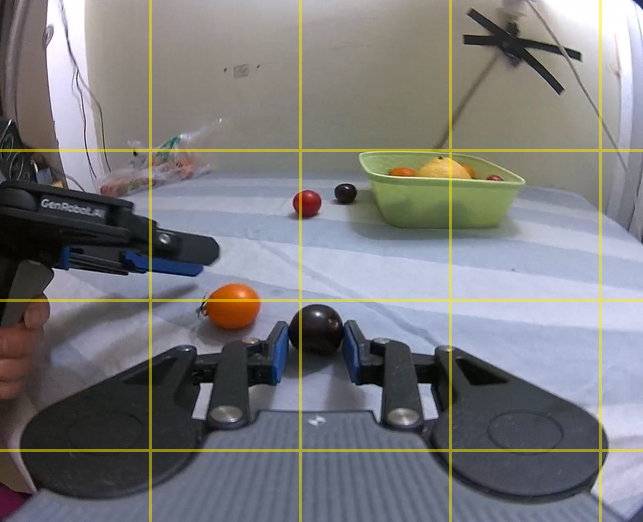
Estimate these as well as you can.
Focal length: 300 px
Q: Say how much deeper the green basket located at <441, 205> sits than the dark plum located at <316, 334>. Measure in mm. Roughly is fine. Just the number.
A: 119
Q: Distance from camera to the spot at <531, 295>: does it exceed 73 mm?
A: Yep
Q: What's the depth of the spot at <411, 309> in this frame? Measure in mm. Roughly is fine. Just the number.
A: 166
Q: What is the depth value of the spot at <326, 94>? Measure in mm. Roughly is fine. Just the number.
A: 464
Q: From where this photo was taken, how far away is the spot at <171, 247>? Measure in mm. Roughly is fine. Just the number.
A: 152
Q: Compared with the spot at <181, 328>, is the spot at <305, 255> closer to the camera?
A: Nope
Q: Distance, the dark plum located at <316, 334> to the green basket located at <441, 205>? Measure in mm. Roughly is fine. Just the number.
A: 182
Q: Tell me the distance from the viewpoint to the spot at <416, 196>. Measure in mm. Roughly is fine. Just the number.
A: 241
